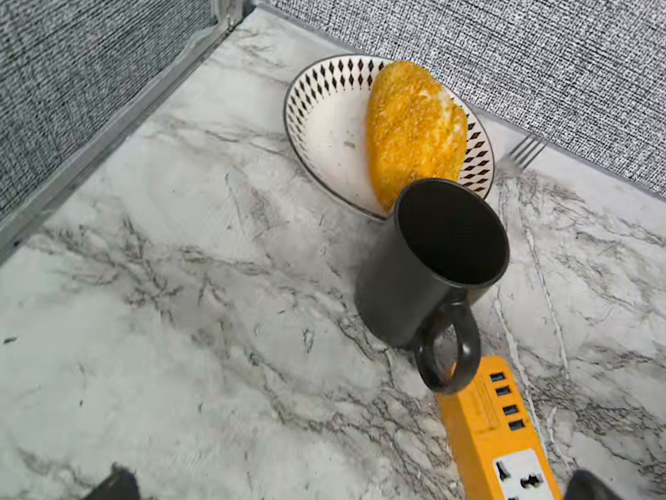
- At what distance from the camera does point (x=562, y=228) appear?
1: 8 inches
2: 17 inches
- 2: 17 inches
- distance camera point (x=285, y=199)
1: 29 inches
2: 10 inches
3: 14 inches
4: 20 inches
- 3: 14 inches
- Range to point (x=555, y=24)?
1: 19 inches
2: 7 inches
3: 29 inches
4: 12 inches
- 1: 19 inches
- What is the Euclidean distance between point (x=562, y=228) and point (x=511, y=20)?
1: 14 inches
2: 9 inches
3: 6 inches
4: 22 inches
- 2: 9 inches
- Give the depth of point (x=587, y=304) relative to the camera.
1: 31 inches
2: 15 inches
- 2: 15 inches
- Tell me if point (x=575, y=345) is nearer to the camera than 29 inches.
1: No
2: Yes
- 2: Yes
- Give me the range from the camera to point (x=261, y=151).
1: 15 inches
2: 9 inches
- 1: 15 inches
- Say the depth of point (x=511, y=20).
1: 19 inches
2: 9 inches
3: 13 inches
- 1: 19 inches
